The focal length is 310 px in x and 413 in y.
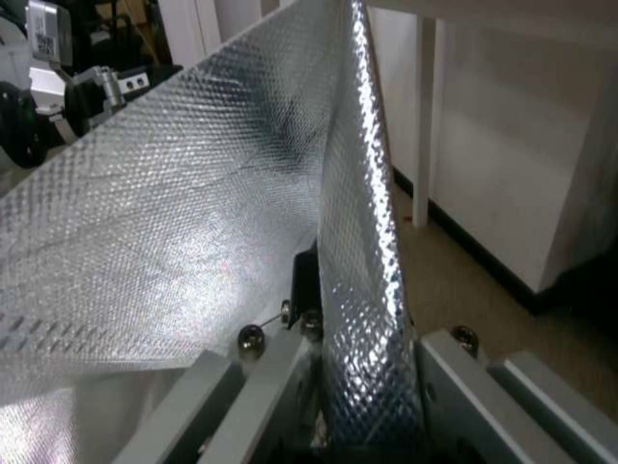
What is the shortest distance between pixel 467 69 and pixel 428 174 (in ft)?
0.940

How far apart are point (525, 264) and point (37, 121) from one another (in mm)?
1056

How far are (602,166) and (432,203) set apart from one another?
519 mm

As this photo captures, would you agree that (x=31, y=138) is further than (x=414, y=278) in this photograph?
No

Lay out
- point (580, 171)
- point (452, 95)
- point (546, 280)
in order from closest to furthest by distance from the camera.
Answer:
point (580, 171) → point (546, 280) → point (452, 95)

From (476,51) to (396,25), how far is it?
0.413 meters

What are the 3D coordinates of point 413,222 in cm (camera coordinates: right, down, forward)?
(39.9, -3.2, 121.5)

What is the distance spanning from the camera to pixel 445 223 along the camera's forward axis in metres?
1.144

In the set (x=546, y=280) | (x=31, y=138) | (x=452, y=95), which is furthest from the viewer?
(x=452, y=95)

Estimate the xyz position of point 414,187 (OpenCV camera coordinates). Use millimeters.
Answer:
(380, -125, 1141)

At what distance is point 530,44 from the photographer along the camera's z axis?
720 mm

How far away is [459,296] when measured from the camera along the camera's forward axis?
3.122 feet

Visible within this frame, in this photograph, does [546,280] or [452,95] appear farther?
[452,95]

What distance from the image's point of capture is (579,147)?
0.679 meters

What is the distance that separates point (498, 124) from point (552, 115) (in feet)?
0.478

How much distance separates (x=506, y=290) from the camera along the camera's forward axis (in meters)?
0.945

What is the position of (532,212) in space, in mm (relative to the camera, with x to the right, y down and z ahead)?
(585, -41, 820)

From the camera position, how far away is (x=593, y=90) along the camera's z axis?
2.085 ft

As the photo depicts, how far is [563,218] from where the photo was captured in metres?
0.759

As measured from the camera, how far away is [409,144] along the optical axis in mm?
1271

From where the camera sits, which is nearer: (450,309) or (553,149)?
(553,149)

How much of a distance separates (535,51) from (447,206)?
476mm

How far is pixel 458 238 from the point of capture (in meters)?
1.100
